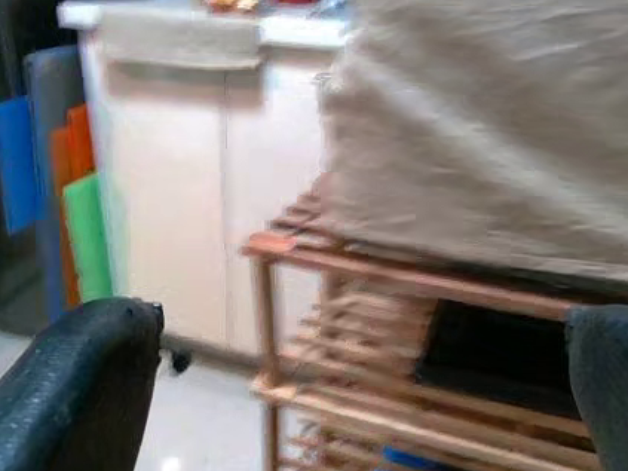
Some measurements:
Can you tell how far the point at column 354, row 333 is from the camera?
31.4 inches.
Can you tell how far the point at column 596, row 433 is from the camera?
3.5 inches.
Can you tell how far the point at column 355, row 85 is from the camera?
19.0 inches.
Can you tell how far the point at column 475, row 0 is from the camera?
16.7 inches.
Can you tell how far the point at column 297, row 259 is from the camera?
21.7 inches.
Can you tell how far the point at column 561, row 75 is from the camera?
16.6 inches.
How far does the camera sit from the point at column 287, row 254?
21.8 inches.
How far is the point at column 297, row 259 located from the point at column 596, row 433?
18.3 inches.
